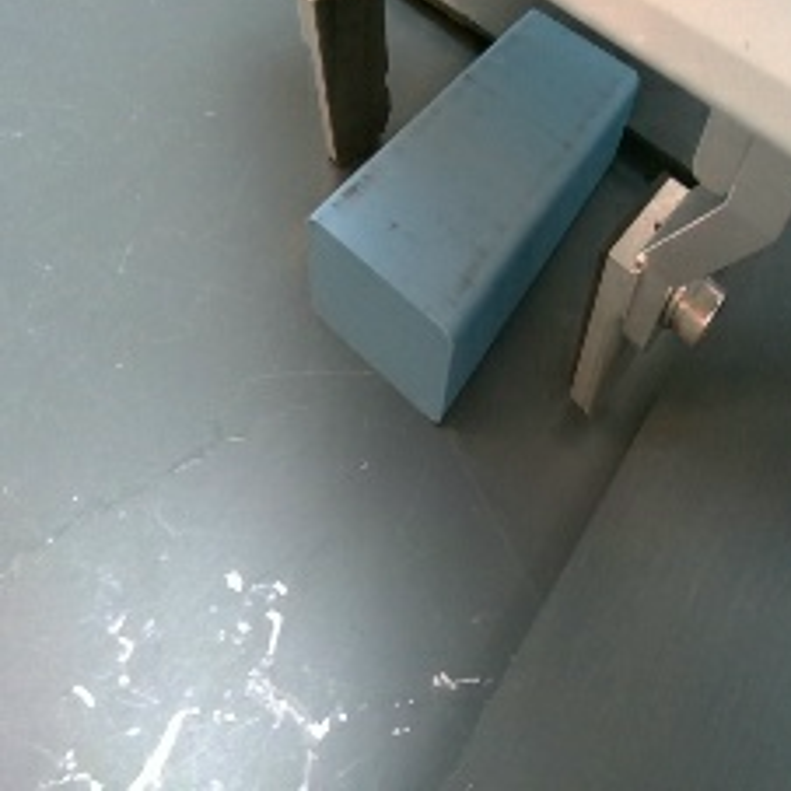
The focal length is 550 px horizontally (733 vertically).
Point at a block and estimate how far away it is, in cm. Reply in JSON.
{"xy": [421, 257], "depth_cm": 11.7}
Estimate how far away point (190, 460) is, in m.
0.118
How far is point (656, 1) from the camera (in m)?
0.068
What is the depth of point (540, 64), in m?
0.158
